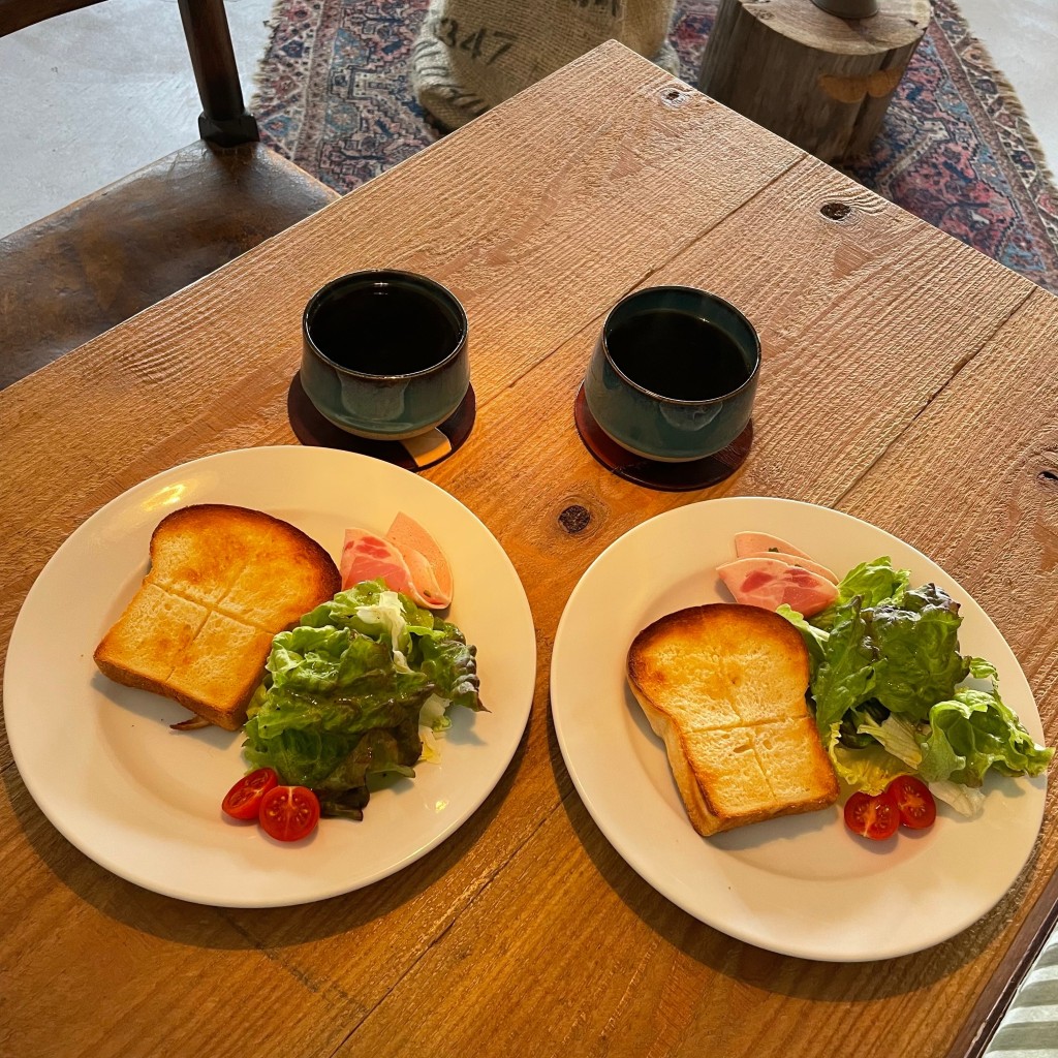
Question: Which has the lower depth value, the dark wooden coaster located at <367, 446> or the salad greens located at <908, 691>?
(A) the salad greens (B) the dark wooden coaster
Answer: A

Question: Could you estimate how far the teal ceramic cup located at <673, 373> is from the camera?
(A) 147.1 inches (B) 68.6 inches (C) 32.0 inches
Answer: C

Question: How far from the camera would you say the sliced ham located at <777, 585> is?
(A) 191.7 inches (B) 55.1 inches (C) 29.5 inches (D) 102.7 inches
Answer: C

